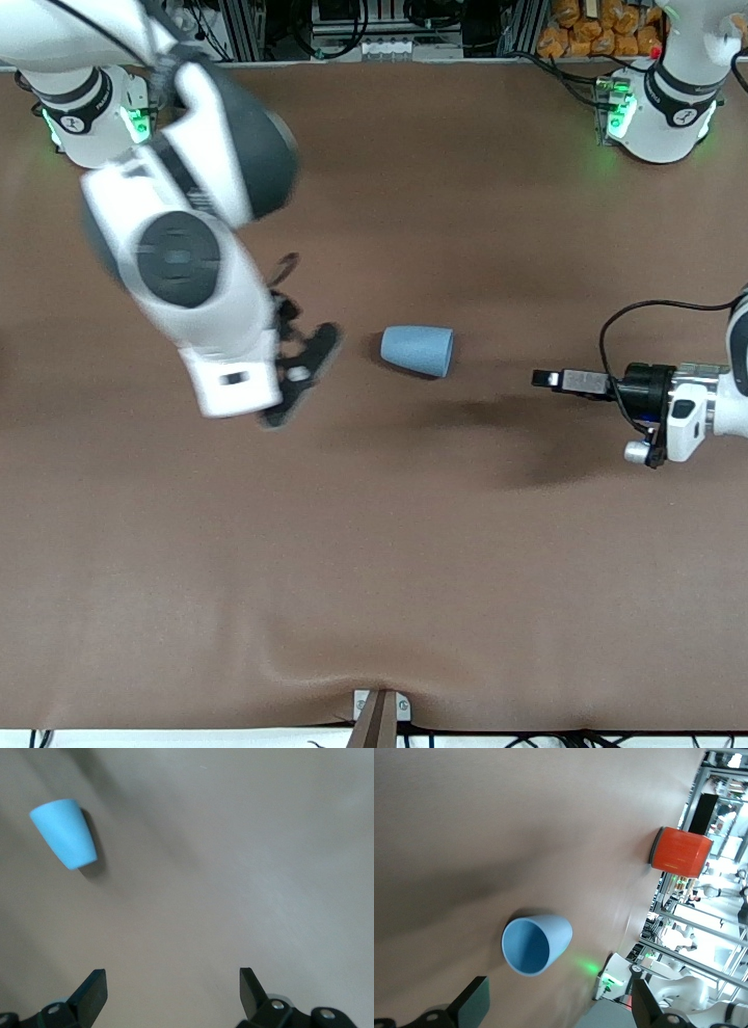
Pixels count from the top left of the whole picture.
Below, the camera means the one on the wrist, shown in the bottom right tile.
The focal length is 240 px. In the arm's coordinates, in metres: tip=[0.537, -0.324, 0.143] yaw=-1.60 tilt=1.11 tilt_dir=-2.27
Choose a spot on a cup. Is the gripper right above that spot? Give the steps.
Cup: pixel (535, 945)
Going straight down, the gripper lands at: (428, 916)
Error right in the image ≈ 0.117 m
Error up in the image ≈ -0.151 m
Image right, in the arm's axes = (cos(yaw), sin(yaw)) = (cos(-1.60), sin(-1.60)) = (-0.029, -1.000)
Image up, in the arm's axes = (-sin(yaw), cos(yaw)) = (1.000, -0.029)
Move = error right × image right + error up × image up = 0.117 × (-0.029, -1.000) + (-0.151) × (1.000, -0.029) = (-0.154, -0.113) m
New position = tip + move = (0.537, -0.324) + (-0.154, -0.113) = (0.383, -0.437) m
Length of the move = √((-0.154)² + (-0.113)²) = 0.191 m
Lined up (within 0.02 m)? 0.191 ≥ 0.02, so no
